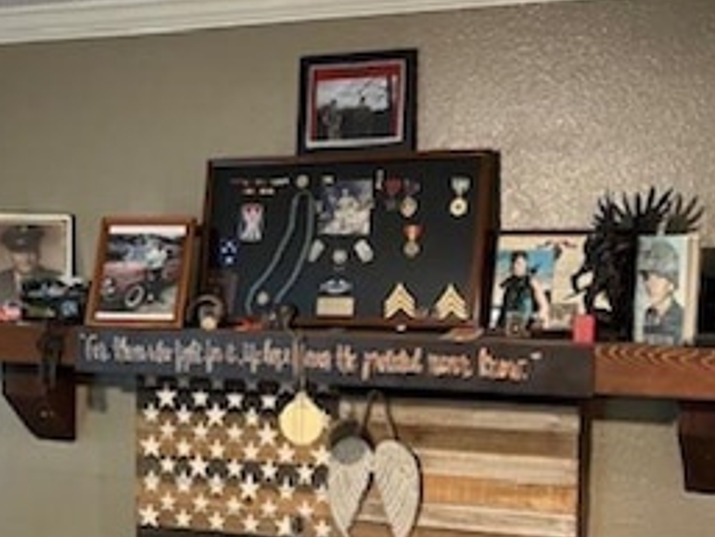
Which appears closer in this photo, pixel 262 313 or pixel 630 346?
pixel 630 346

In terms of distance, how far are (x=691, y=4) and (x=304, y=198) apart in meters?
0.95

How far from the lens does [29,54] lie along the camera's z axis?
139 inches

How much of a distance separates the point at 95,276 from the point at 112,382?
31cm

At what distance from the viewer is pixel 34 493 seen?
11.4 feet

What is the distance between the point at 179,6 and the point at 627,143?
115cm

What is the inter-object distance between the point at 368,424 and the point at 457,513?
29 cm

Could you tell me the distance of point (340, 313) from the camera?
3.09 m

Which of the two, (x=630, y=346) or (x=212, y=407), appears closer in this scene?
(x=630, y=346)

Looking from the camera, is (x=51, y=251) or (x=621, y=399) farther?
(x=51, y=251)

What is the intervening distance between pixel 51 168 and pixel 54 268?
0.89ft

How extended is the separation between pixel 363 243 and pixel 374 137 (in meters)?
0.26

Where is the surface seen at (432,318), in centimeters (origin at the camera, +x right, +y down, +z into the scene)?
(17, 11, 300)

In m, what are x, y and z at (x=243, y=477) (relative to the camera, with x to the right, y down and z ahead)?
(-0.28, 0.51, 3.19)

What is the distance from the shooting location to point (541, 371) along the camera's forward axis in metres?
2.72

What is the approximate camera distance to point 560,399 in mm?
2899

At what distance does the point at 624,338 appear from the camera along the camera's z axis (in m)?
2.77

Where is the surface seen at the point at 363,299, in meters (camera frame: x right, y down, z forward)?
(0.01, 0.07, 3.08)

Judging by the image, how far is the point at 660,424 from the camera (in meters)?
2.90

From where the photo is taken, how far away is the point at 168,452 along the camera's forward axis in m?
3.28

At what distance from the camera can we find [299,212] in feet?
10.4
